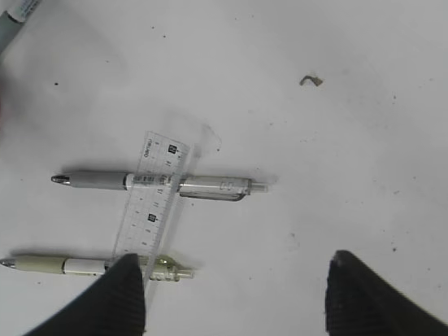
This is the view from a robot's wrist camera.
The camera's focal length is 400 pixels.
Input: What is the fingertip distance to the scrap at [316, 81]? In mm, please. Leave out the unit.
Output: 155
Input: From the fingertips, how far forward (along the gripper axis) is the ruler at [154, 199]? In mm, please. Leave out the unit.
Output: 144
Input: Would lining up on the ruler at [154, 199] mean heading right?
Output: no
